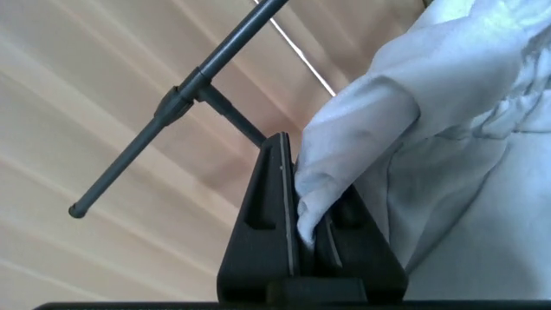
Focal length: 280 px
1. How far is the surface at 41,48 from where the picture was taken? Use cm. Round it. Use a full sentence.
From the lens, the surface at 41,48 is about 52 centimeters away.
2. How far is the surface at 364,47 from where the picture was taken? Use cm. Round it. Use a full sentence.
From the lens, the surface at 364,47 is about 61 centimeters away.
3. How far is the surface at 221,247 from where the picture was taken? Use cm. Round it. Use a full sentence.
From the lens, the surface at 221,247 is about 86 centimeters away.
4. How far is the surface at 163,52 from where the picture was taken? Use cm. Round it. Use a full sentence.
From the lens, the surface at 163,52 is about 56 centimeters away.
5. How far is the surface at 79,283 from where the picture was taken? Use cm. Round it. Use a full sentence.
From the lens, the surface at 79,283 is about 85 centimeters away.
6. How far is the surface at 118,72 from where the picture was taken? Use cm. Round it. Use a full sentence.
From the lens, the surface at 118,72 is about 55 centimeters away.
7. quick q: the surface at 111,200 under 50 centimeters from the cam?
no
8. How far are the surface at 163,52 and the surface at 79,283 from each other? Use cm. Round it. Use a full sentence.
A string stretched from the surface at 163,52 to the surface at 79,283 would measure 77 centimeters.
